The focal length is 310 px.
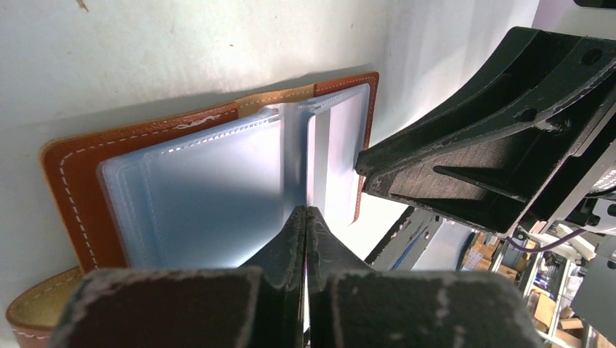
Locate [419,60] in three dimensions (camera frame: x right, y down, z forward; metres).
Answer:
(0.081, -0.084, 0.228)

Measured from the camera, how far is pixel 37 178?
77mm

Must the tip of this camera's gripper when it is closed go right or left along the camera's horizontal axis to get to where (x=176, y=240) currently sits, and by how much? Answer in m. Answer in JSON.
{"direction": "left", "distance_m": 0.043}

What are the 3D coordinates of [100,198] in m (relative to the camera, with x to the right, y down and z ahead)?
(-0.059, 0.006, 0.087)

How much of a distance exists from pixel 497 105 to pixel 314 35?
0.11 m

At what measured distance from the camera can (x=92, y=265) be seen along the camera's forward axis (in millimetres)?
91

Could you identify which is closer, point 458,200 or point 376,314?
point 376,314

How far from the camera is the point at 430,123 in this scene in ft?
0.56

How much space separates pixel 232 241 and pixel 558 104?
0.497 ft

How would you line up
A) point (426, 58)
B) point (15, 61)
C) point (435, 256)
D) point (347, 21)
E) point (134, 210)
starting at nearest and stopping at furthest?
1. point (15, 61)
2. point (134, 210)
3. point (347, 21)
4. point (426, 58)
5. point (435, 256)

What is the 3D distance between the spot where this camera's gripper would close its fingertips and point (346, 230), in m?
0.09

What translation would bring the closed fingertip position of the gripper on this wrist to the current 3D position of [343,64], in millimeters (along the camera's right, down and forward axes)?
(19, -74, 9)

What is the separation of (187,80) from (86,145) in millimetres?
35

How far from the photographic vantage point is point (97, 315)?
31mm

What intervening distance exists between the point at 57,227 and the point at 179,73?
0.06 metres

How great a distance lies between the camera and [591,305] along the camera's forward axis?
0.91 metres

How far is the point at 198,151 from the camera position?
10.2 centimetres

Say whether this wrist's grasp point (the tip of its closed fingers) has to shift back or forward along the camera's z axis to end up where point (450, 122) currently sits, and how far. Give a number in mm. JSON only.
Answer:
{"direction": "forward", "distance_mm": 23}

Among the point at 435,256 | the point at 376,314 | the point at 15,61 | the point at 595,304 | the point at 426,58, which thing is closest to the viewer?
the point at 376,314

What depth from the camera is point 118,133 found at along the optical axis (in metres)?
0.09

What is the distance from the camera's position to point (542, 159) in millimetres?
152

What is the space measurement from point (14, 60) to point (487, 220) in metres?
0.20

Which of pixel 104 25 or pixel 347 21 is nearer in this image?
pixel 104 25

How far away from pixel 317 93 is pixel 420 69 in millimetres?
127

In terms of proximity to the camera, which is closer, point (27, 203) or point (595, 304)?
point (27, 203)

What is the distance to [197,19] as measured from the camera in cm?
9.5

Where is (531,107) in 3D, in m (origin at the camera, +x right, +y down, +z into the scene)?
(0.102, -0.031, 0.142)
